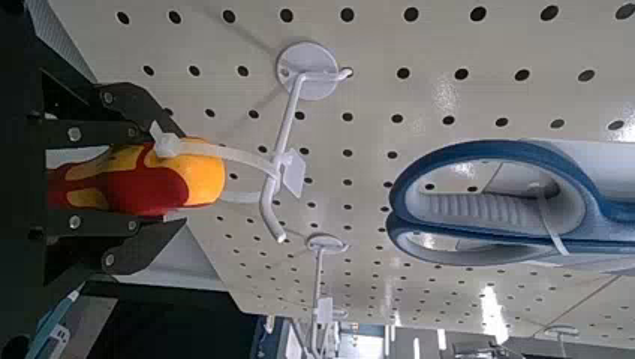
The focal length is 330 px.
what depth is the hook at (280, 142) at
Give it in cm. Round it.
=> About 14 cm
Report the depth value at the point at (304, 27). Give it in cm. Round it.
=> About 16 cm
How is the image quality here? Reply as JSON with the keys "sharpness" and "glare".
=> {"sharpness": "somewhat soft", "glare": "bright reflections on parts of the board"}
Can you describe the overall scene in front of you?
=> A pale pegboard with white hooks fills most of the view. My black gripper is around a red and yellow handle that has a clear plastic tie looped on a nearby hook. On the right is an object with blue and grey looped handles, and the background is darker with some bright spots.
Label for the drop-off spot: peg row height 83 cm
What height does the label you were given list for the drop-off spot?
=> The label lists a height of 83 cm.
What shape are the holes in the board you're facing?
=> The holes are round.
Could you check if the point at (307, 106) is closer to the camera than 30 cm?
=> Yes
